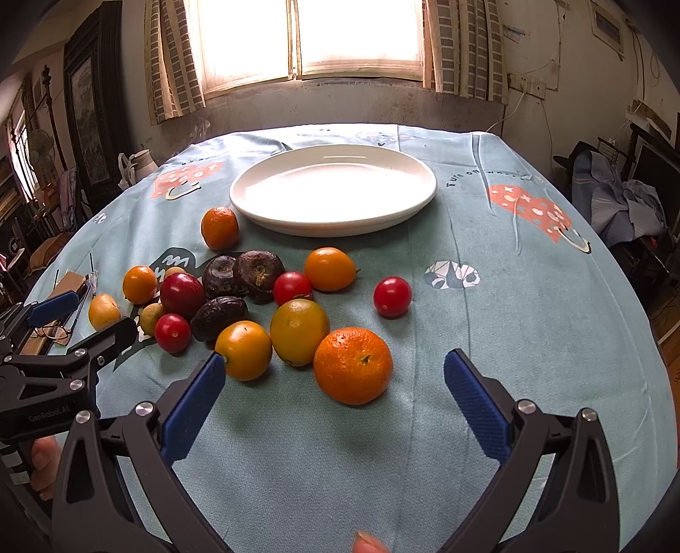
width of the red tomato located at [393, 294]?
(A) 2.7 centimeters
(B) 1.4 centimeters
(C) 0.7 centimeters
A
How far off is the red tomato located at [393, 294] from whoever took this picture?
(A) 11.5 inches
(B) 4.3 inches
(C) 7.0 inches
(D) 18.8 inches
C
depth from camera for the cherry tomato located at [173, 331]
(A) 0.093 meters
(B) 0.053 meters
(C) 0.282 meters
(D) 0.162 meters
D
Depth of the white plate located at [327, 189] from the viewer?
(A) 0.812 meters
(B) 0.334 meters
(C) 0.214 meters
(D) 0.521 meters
B
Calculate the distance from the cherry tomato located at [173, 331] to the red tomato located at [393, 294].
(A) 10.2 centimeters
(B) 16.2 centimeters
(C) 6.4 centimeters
B
